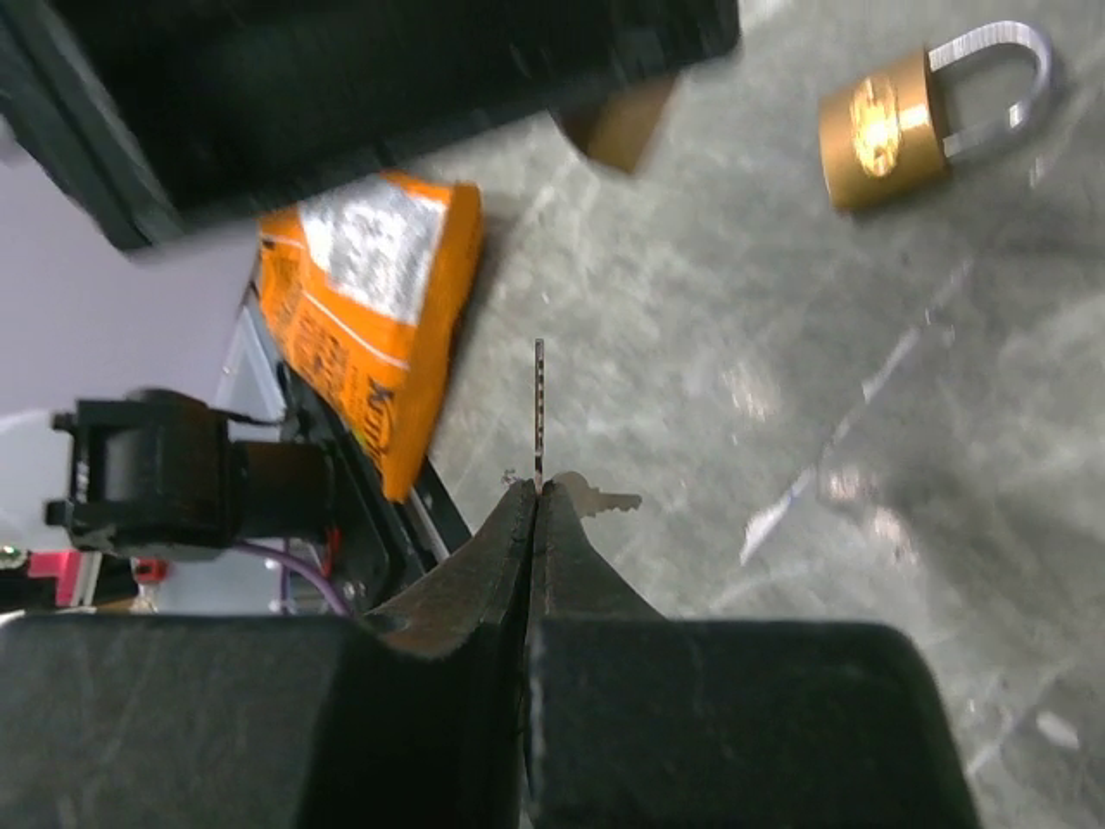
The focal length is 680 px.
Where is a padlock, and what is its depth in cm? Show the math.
Pixel: (888, 139)
Edges: (908, 57), (959, 159)
Size in pixels = √((959 − 908)² + (159 − 57)²) = 114 px
Physical size ≈ 3.1 cm
Distance from the camera = focal length × physical size ÷ size in pixels = 680 × 3.1 ÷ 114 = 18.5 cm
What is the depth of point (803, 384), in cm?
21.0
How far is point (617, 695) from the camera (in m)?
0.031
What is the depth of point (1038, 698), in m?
0.157
